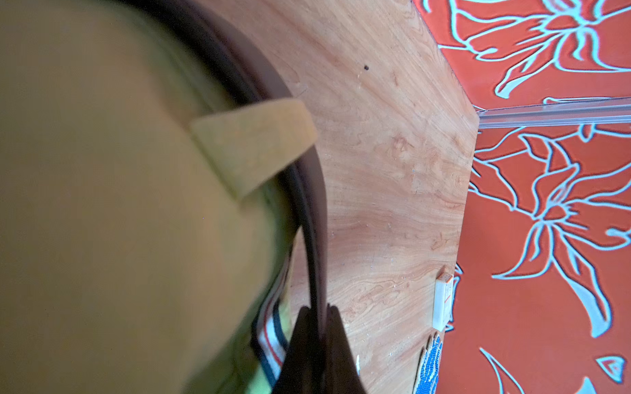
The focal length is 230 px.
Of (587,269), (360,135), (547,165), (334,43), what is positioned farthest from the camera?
(547,165)

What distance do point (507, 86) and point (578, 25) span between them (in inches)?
6.46

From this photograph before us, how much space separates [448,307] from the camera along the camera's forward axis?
0.473 meters

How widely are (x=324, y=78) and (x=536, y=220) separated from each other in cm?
59.4

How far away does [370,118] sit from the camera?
23.7 centimetres

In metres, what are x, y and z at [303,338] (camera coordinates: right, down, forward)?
(-0.004, 0.043, 0.077)

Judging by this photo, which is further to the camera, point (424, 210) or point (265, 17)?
point (424, 210)

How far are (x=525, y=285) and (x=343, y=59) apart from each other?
61.3cm

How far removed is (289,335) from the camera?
157 millimetres

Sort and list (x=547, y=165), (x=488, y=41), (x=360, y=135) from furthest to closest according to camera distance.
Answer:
(x=547, y=165) → (x=488, y=41) → (x=360, y=135)

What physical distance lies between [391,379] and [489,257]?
1.263 ft

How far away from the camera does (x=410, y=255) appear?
35.2 centimetres

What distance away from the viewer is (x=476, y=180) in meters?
0.592

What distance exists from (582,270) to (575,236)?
0.205ft

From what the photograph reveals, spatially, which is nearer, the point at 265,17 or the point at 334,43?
the point at 265,17

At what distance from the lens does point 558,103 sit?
0.480m

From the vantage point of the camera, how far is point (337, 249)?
226 mm

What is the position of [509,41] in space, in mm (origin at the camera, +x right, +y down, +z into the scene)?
(293, -221, 339)

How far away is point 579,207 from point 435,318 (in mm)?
360

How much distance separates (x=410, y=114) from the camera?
30.0 centimetres

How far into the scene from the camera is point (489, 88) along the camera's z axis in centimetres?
46.9

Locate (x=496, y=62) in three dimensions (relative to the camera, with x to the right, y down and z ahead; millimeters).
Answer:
(313, -219, 389)

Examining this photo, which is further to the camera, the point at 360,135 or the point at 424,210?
the point at 424,210
